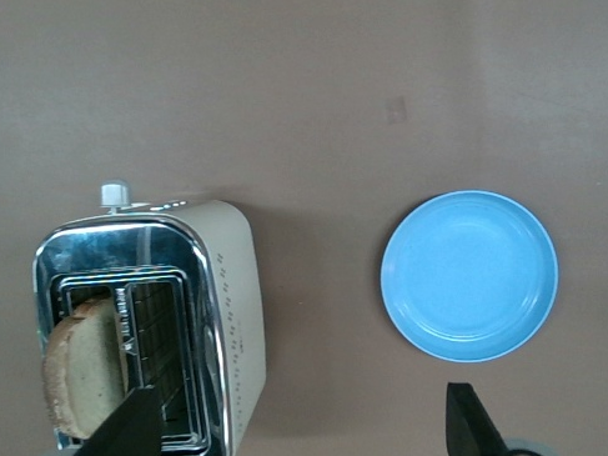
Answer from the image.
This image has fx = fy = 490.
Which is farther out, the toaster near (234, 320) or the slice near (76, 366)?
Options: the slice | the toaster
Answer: the toaster
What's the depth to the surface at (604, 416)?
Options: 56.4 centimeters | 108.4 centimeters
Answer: 56.4 centimeters
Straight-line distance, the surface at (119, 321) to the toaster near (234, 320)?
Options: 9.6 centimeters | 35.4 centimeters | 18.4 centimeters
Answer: 9.6 centimeters
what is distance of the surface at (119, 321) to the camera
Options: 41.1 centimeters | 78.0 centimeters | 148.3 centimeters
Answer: 41.1 centimeters
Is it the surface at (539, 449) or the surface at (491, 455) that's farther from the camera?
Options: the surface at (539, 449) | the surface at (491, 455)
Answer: the surface at (539, 449)
